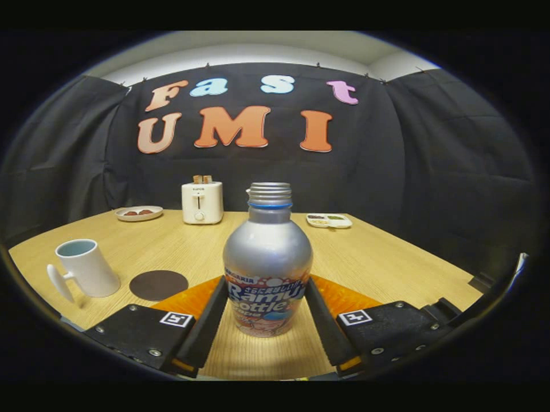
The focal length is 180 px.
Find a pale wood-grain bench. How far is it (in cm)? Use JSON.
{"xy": [393, 269], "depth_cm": 27.9}
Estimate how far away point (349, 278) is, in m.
0.268
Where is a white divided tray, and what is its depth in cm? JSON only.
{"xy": [328, 220], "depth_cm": 63.5}
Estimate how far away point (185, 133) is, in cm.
84.3
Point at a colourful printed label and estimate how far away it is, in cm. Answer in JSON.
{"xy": [267, 304], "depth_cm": 12.1}
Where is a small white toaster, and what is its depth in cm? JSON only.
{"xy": [201, 202], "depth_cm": 63.9}
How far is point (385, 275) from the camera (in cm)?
26.0
